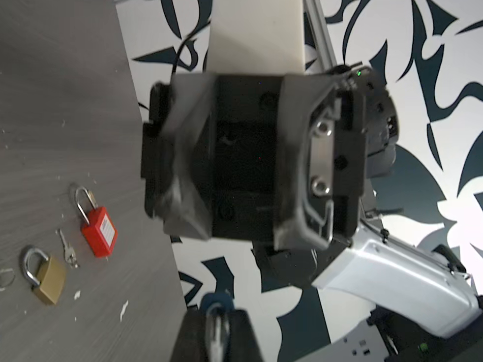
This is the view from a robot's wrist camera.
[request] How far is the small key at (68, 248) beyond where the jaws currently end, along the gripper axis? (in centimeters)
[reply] Something like 21.7 cm.
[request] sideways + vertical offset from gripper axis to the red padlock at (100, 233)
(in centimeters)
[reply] Shift 13.3 cm left and 18.6 cm down.
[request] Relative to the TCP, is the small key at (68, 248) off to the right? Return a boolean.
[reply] false
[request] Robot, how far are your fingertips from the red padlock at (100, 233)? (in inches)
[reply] 13.4 in away.
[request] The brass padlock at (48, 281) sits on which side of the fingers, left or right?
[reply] For the brass padlock at (48, 281), it's left.
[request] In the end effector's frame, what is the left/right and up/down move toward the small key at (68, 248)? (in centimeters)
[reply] It's 15.6 cm left and 17.3 cm down.
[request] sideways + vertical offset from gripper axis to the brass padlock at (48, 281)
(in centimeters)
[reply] It's 15.1 cm left and 15.9 cm down.
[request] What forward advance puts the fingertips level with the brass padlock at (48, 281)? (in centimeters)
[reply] 16.2 cm.
